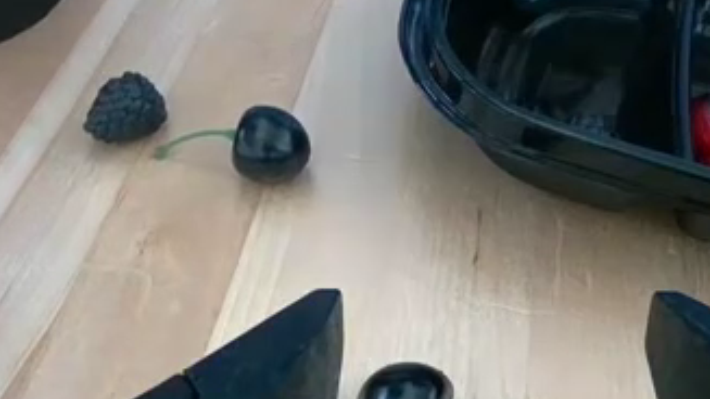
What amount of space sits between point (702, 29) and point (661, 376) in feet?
0.756

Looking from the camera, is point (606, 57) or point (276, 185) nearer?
point (276, 185)

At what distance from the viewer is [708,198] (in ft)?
0.601

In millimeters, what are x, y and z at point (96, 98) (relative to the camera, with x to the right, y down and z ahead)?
(-88, -35, 254)

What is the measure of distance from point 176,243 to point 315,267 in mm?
46

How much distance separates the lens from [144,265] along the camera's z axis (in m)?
0.230

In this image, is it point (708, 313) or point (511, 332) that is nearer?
point (708, 313)

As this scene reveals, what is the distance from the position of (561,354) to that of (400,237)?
6.3 cm

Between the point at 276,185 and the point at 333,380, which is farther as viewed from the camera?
the point at 276,185

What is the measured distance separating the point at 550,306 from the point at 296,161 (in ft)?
0.311

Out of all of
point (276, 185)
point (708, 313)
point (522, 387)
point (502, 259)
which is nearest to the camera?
point (708, 313)

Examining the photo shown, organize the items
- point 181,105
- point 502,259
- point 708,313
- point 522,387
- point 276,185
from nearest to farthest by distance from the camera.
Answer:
point 708,313 → point 522,387 → point 502,259 → point 276,185 → point 181,105

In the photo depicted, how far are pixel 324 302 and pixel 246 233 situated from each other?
0.137 m

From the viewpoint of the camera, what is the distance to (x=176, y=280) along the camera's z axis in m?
0.226

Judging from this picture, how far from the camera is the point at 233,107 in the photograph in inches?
10.50

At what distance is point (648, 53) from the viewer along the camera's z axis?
0.844 ft

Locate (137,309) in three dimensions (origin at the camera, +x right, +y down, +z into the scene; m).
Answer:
(-0.065, 0.033, 0.220)

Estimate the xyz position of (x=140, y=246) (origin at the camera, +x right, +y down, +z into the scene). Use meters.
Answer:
(-0.068, 0.015, 0.233)

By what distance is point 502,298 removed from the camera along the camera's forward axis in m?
0.216

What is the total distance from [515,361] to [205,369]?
0.143m

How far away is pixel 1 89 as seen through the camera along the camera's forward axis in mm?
277

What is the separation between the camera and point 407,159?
0.249m

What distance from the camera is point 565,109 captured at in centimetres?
25.6
